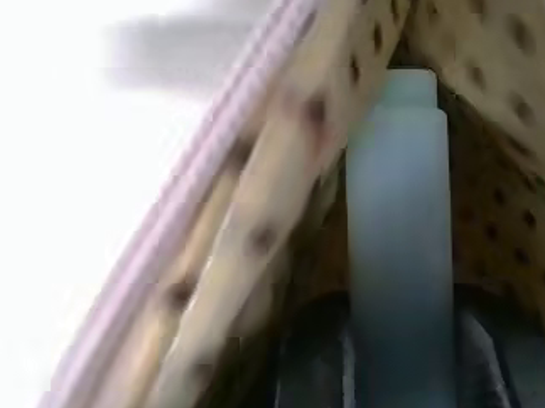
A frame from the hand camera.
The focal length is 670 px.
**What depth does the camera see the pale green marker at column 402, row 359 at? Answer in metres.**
0.080

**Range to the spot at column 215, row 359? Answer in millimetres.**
74

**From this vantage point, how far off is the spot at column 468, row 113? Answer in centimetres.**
9.3

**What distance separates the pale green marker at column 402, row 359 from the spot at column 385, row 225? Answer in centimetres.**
1.7

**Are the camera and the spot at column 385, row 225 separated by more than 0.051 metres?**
yep

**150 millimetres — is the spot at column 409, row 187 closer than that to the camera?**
yep

